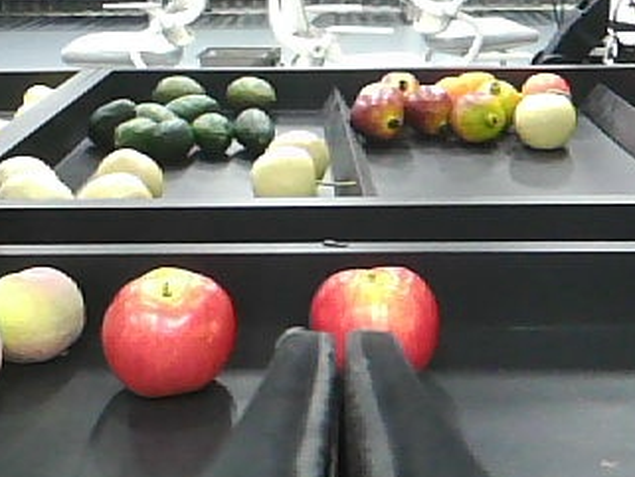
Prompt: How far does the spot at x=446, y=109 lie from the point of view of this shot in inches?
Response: approx. 56.3 inches

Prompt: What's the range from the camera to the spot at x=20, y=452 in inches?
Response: approx. 27.3 inches

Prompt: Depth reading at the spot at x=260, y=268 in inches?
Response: approx. 33.4 inches

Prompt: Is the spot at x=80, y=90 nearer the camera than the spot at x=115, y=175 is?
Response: nope

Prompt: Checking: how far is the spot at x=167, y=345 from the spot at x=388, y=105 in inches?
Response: approx. 30.1 inches

